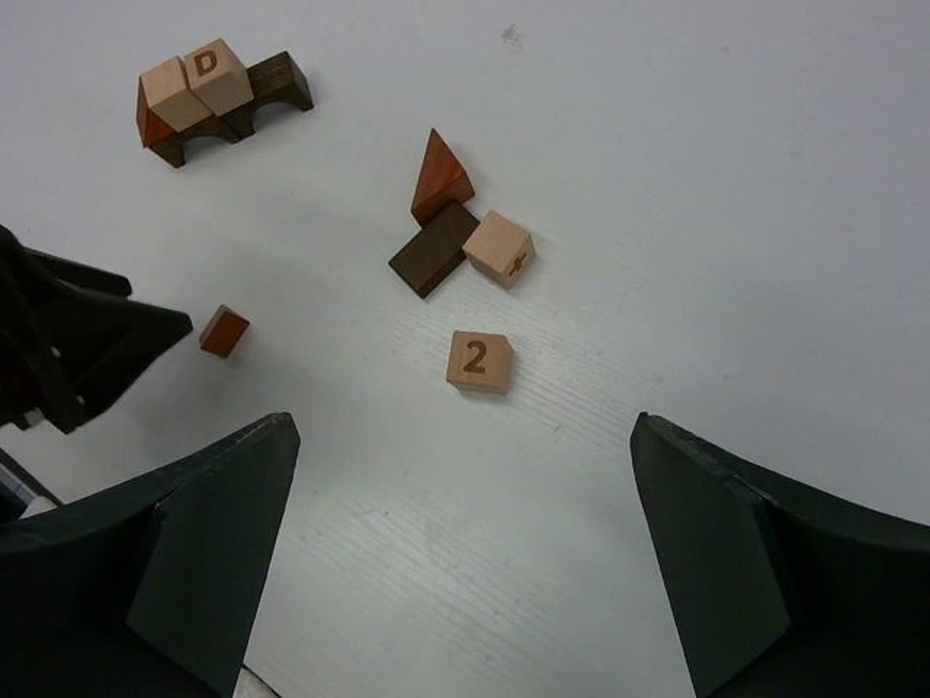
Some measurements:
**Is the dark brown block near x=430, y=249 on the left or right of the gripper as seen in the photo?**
Left

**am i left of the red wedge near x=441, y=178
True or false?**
False

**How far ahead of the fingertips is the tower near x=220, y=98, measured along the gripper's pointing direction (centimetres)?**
29.7 cm

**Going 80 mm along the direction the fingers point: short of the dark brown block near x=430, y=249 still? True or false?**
True

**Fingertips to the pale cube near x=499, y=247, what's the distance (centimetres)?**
19.9 cm

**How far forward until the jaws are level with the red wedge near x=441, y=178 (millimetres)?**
225 mm

